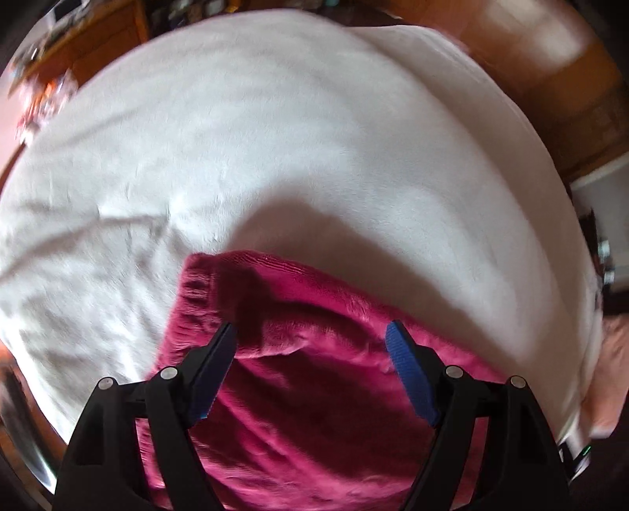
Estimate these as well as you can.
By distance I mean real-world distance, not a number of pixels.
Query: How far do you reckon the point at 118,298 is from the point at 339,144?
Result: 0.254 meters
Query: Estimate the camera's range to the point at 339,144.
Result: 0.197 meters
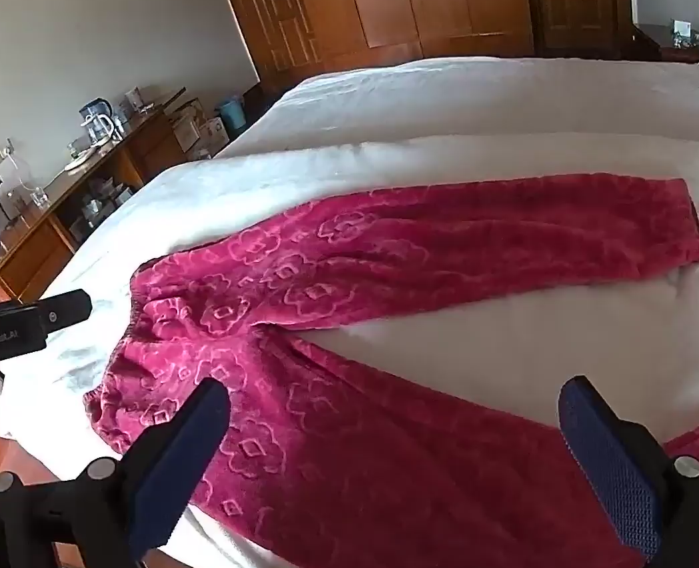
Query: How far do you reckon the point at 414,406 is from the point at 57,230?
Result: 2.220 meters
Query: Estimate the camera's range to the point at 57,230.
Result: 1.810 meters
